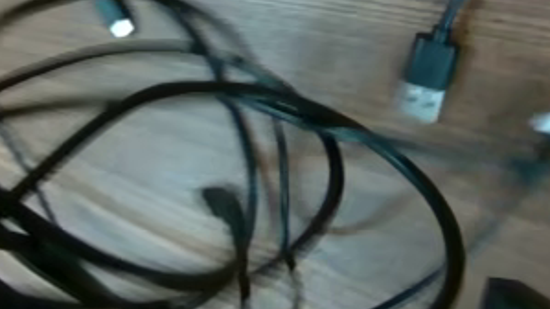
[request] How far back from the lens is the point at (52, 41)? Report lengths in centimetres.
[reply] 30
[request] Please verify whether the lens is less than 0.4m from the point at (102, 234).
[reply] Yes
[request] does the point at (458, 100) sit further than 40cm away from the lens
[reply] No
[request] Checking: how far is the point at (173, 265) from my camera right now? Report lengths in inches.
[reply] 12
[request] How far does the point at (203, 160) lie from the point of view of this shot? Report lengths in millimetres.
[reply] 267
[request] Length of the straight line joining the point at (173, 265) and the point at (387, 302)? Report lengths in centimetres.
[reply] 11
